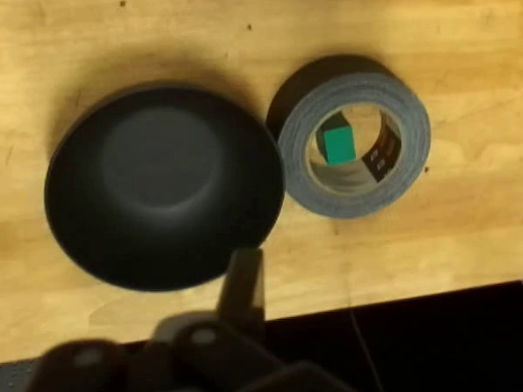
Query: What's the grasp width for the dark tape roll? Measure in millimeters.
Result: About 119 mm, judging by the image.
